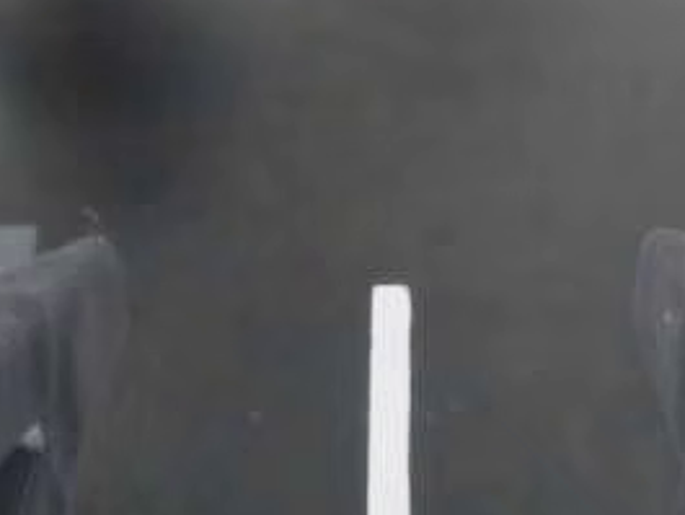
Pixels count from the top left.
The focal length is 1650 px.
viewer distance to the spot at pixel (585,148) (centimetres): 46.3
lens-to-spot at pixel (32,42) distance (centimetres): 48.6
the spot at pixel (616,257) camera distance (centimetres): 44.4
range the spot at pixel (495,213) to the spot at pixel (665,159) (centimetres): 5.2
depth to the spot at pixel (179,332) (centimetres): 43.4
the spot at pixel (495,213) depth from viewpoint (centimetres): 45.1
